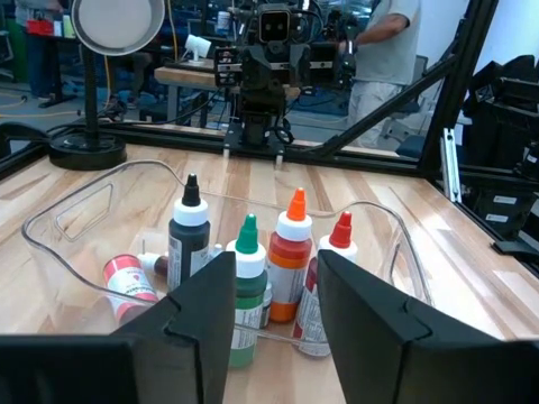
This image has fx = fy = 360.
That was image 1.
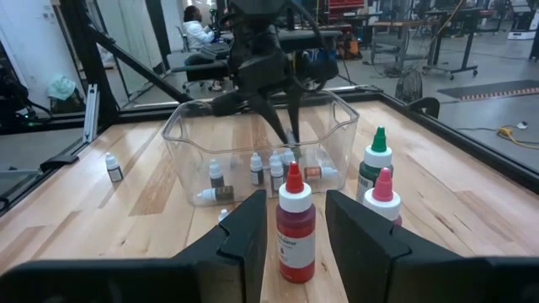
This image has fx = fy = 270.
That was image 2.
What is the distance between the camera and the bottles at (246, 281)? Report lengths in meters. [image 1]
0.245
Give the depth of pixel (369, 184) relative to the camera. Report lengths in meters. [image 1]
0.717
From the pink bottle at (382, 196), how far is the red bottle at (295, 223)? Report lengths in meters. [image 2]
0.072
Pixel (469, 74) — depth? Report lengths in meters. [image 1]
0.717
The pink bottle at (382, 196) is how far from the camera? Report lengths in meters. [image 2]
0.207
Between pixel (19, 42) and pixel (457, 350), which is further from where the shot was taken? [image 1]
pixel (19, 42)
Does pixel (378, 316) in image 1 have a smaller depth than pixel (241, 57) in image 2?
yes
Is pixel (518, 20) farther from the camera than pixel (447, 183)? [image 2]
yes
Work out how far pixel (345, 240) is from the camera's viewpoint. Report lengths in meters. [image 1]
0.265
